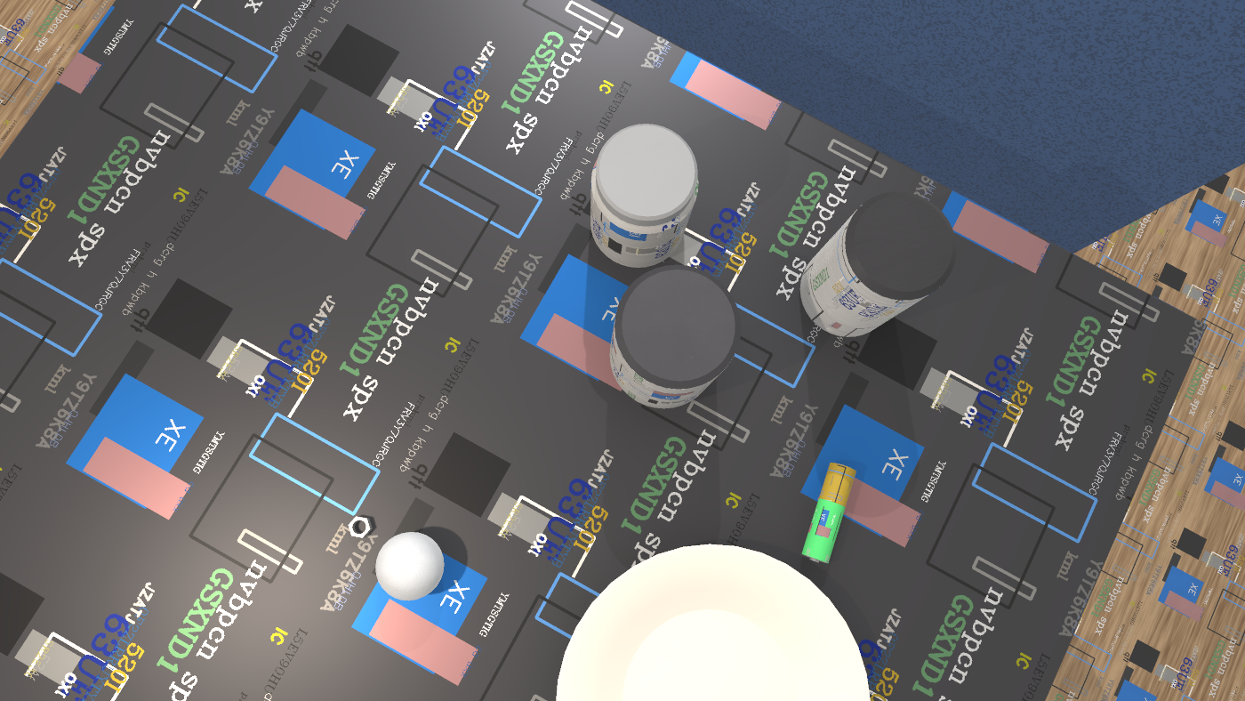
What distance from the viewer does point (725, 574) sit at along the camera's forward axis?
59.7 centimetres

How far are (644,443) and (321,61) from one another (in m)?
0.362

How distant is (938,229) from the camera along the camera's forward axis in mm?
532

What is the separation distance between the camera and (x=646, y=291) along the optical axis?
53.0 centimetres

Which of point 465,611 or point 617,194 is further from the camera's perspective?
point 465,611

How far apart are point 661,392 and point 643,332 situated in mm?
44

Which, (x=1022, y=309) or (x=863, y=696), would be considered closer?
(x=863, y=696)

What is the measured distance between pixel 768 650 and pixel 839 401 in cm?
17.5

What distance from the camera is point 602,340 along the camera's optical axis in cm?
63.6

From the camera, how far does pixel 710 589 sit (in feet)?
1.970

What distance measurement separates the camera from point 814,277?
60.4cm

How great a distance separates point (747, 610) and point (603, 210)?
278mm

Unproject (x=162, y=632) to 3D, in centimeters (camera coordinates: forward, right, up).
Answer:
(59.1, -29.8, -18.3)

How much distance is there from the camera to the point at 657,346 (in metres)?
0.525

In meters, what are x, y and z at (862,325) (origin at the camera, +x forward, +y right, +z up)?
(0.599, 0.158, 0.017)

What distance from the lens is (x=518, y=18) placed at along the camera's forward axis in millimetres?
676

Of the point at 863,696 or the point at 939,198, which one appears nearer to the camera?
the point at 863,696

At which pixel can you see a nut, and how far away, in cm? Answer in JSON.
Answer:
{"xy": [353, 524], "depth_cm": 60.2}
